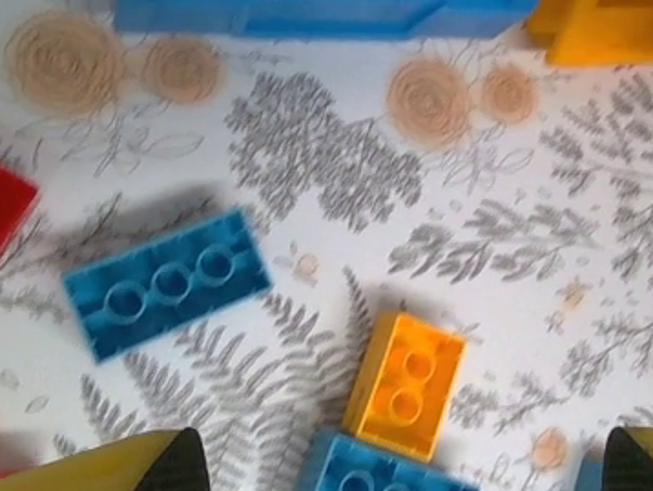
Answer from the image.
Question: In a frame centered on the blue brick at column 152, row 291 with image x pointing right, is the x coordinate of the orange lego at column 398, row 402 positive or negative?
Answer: Positive

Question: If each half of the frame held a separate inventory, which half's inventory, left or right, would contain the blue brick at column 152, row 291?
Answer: Left

